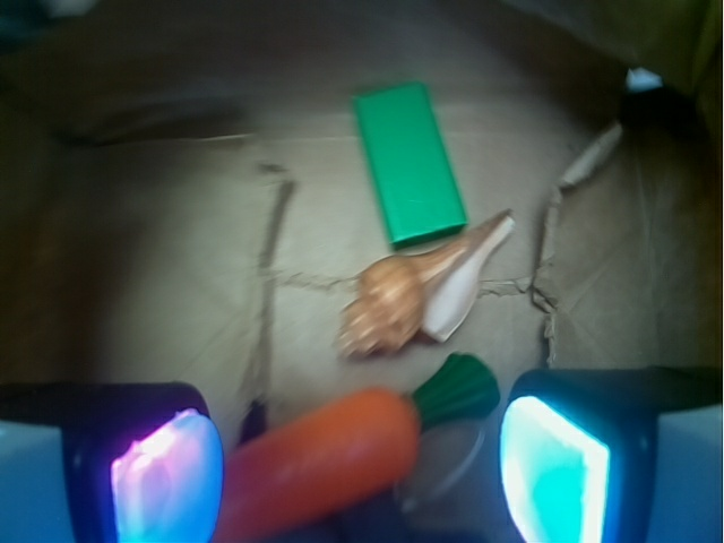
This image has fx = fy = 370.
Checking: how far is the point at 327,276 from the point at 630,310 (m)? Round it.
The distance is about 0.12 m.
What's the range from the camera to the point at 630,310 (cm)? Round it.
The camera is 14 cm from the point at 630,310.
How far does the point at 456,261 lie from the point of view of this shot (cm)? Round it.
Close to 14 cm.
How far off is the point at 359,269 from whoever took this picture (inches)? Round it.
About 6 in from the camera.
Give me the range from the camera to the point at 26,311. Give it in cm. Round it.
Roughly 14 cm from the viewpoint.
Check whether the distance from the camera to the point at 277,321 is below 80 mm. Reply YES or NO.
NO.
